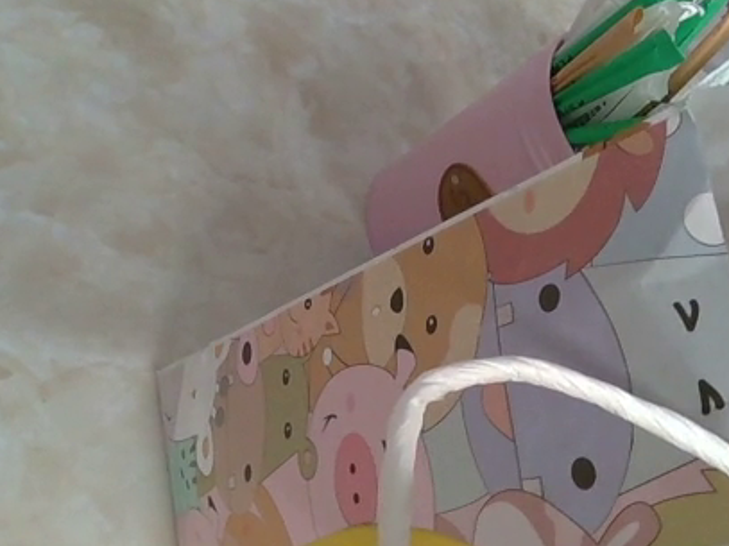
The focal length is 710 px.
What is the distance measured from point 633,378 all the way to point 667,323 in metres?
0.01

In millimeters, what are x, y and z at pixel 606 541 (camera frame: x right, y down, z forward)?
(47, 53, 134)

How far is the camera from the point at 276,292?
39.2 centimetres

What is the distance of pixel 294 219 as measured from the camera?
41.4cm

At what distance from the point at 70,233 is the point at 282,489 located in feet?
0.58

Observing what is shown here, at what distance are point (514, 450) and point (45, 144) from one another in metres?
0.29

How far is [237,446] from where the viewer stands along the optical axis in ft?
0.89

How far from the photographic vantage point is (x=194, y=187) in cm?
38.6

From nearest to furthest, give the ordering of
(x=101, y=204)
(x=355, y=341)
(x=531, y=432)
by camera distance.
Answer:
(x=531, y=432) → (x=355, y=341) → (x=101, y=204)

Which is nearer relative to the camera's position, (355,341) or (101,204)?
(355,341)

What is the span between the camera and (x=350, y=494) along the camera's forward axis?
0.686 feet

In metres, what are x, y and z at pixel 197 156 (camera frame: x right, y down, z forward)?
(-0.091, -0.064, 0.393)

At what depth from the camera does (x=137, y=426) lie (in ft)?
1.07

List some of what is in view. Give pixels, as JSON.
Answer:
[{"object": "cartoon-printed bag", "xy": [545, 349]}]

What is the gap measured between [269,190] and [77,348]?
0.14 meters

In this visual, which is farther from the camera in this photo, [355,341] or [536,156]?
[536,156]

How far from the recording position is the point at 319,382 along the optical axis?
0.740 feet

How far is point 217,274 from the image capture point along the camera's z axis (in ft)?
1.23
